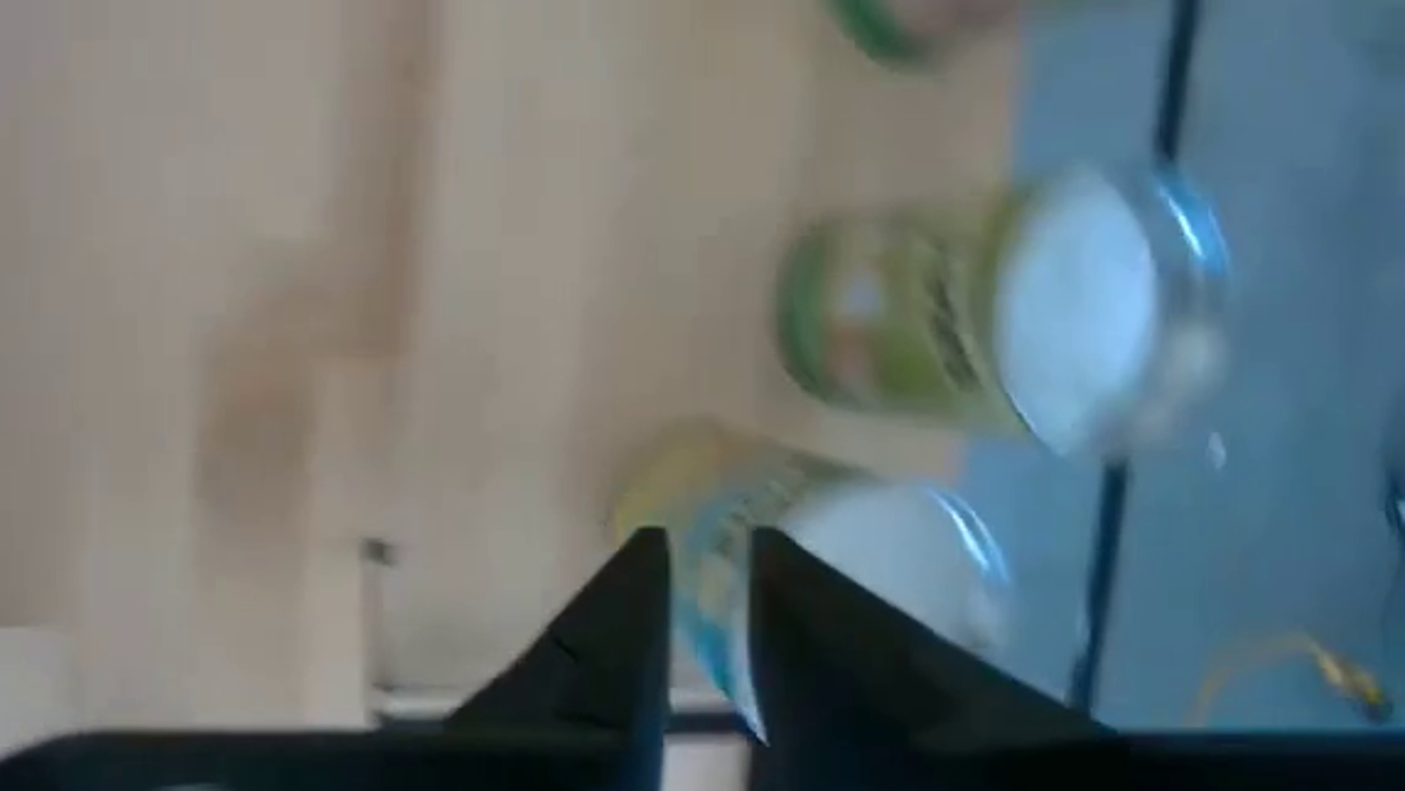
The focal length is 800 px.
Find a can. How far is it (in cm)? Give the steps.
Position in the image: (1008, 310)
Opposite edges: (997, 430), (1005, 189)
Size in the image = sqrt((1005 - 997)^2 + (430 - 189)^2) = 241 px
Physical size ≈ 5.6 cm
Depth = focal length * physical size / size in the image = 800 * 5.6 / 241 = 18.6 cm
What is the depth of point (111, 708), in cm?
35.4
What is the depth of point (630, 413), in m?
0.252
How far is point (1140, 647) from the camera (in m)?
1.737
